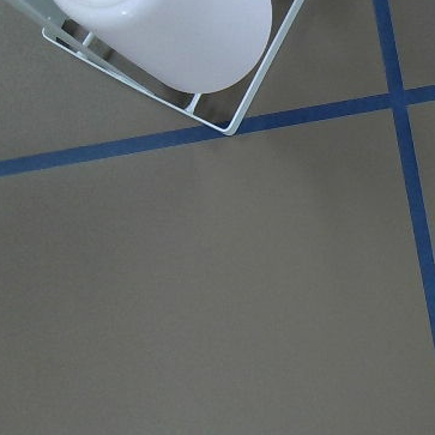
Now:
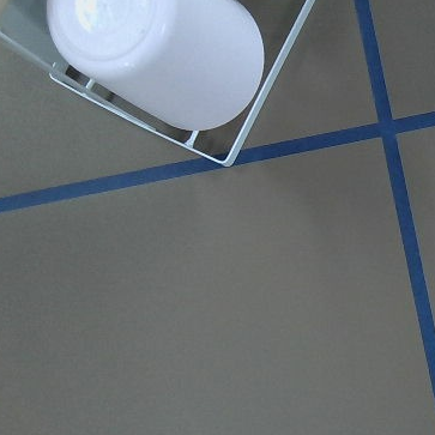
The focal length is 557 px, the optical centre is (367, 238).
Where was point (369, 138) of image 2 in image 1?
[379, 109]
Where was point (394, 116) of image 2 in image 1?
[405, 87]
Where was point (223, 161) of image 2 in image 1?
[225, 129]
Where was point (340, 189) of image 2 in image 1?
[347, 162]
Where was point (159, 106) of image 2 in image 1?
[160, 62]
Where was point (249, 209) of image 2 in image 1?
[252, 180]
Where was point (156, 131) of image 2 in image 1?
[155, 95]
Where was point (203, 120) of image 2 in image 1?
[205, 81]
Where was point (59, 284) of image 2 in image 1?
[51, 255]
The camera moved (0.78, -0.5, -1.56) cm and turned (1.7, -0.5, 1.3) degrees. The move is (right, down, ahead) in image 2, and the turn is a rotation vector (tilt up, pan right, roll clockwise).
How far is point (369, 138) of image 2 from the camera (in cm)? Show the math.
In image 1: (379, 109)
Lens distortion: small
Corrected for the turn = (379, 109) rotated by (-1.7, 0.5, -1.3) degrees = (381, 126)
Disparity in x = 381 − 369 = 12 px
Pixels from centre = 381 − 367 = 14 px
Depth = (focal length × move right − pixels from centre × move ahead) / disparity = (557 × 0.78 − 14 × (-1.56)) / 12 = (434.46 − (-21.84)) / 12 = 456.3 / 12 = 38.0 cm
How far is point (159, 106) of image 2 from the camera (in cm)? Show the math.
In image 1: (160, 62)
Lens distortion: small
Corrected for the turn = (160, 62) rotated by (-1.7, 0.5, -1.3) degrees = (164, 85)
Disparity in y = 85 − 106 = -21 px
Pixels from centre = 85 − 238 = -153 px
Depth = (focal length × move down − pixels from centre × move ahead) / disparity = (557 × (-0.5) − (-153) × (-1.56)) / (-21) = (-278.5 − 238.68) / (-21) = -517.18 / (-21) = 24.6 cm
